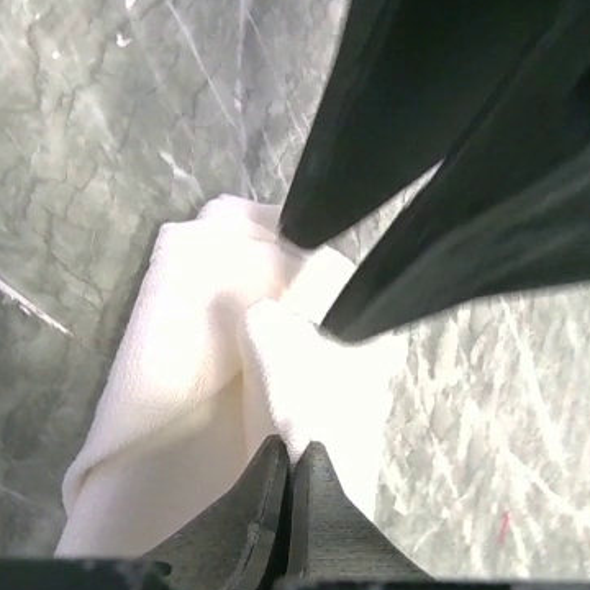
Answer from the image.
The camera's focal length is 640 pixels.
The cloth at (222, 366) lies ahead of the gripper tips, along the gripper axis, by one inch.
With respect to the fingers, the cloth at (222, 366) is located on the left.
